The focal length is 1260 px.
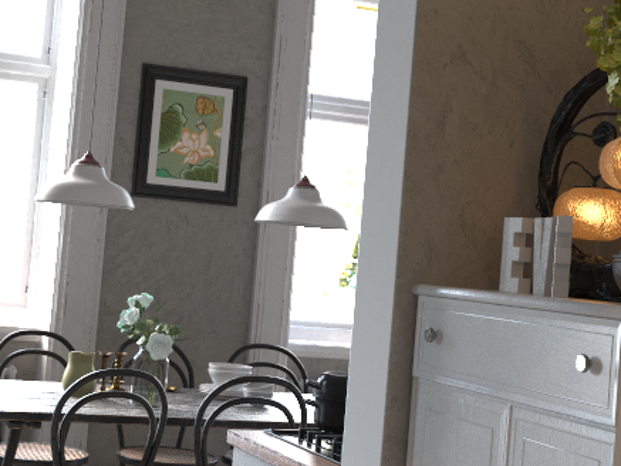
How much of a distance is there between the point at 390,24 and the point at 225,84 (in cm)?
337

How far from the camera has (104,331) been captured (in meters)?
5.69

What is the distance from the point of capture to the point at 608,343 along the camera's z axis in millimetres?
1931

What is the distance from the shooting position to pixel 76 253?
560cm

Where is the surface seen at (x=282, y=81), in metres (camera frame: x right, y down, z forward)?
(-0.14, -0.72, 5.99)

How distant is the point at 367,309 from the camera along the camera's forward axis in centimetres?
257

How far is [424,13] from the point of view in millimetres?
2490

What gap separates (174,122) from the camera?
5802 millimetres

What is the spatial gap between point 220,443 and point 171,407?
4.17 feet

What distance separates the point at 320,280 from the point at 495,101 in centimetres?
795

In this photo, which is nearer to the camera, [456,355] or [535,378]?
[535,378]

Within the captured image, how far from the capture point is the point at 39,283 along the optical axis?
19.3ft

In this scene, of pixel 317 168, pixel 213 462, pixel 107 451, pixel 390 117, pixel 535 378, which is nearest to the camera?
pixel 535 378

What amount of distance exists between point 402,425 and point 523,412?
0.40 meters

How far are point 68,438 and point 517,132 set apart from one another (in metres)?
3.55

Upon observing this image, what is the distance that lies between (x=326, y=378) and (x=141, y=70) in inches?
113

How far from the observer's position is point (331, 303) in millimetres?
10522

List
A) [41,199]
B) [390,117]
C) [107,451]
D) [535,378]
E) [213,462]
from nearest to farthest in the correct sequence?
[535,378] → [390,117] → [41,199] → [213,462] → [107,451]

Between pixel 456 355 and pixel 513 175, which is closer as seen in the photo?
pixel 456 355

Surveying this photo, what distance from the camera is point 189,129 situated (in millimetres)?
5832

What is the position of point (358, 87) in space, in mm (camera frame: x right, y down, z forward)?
(401, -1225, 10594)

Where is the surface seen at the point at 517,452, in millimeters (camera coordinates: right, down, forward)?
(341, 363, 2134)

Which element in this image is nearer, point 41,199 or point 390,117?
point 390,117
